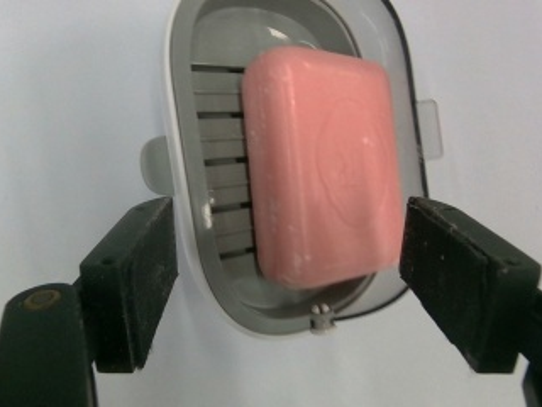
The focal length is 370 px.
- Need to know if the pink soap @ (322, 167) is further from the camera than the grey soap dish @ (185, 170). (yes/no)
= yes
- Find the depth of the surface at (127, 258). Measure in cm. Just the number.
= 7
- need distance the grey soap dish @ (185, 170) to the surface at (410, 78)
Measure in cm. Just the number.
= 12
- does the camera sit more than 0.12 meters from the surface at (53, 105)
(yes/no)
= yes
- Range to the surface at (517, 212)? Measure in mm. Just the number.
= 186
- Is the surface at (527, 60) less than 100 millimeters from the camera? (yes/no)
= no
